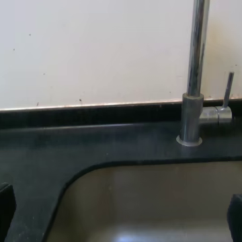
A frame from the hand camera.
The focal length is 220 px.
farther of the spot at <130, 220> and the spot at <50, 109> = The spot at <50, 109>
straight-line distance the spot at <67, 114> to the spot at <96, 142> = 4.2 inches
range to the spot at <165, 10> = 16.8 inches
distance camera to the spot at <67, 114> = 19.8 inches
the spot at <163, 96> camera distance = 19.7 inches
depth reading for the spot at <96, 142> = 17.7 inches
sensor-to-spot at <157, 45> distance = 17.8 inches
